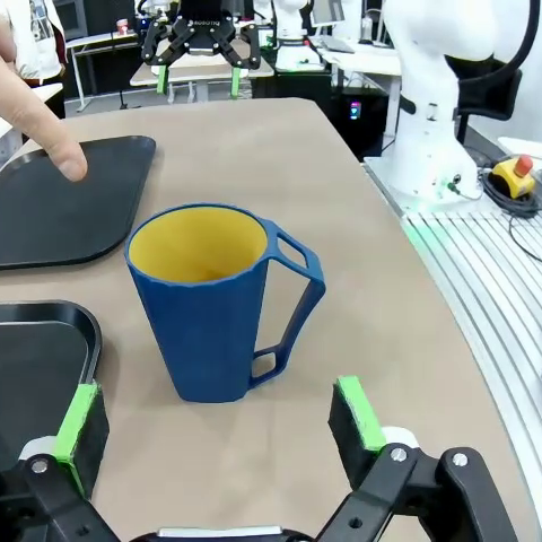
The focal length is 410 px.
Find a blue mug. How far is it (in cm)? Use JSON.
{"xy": [198, 259], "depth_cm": 25.9}
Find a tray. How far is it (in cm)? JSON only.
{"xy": [24, 355], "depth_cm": 30.9}
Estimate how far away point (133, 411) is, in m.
0.27
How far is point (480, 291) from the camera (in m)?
0.53
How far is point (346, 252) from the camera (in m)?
0.39
